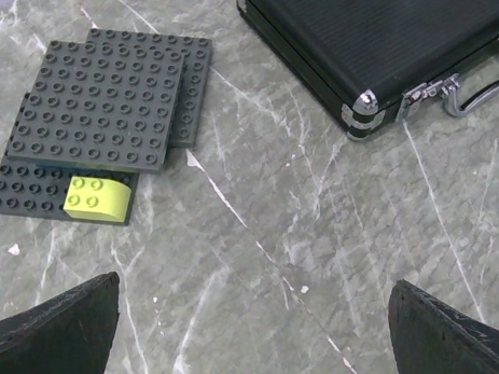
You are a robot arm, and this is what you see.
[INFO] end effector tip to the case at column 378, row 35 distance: 34.9 cm
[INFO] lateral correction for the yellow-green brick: left
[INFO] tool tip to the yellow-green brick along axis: 18.6 cm
